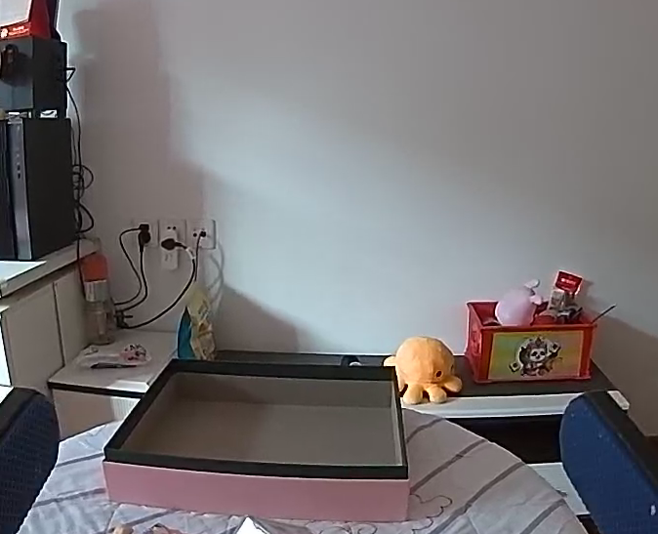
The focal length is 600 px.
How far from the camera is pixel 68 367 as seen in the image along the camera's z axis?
4.965 feet

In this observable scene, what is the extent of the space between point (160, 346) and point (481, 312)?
0.916m

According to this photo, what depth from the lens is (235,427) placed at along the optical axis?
68.2cm

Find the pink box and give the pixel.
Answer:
(258,461)

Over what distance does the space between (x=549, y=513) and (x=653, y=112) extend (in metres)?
1.499

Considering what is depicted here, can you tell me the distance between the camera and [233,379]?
0.742m

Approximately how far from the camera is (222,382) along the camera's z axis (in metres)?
0.742

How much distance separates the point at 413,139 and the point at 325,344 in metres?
0.646

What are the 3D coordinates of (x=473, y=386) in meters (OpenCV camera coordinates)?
(0.380, 0.315, 1.530)

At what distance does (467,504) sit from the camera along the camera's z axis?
0.532 meters

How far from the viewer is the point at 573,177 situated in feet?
5.384

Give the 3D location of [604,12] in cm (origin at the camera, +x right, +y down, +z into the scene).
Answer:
(83.1, -74.2, 154.1)

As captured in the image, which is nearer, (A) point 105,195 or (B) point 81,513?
(B) point 81,513

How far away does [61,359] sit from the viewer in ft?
4.934

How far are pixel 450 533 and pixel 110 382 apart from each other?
45.17 inches

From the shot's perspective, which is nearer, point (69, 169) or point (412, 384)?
point (412, 384)

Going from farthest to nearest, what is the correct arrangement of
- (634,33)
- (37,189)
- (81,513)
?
(634,33)
(37,189)
(81,513)

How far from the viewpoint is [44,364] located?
142.1cm
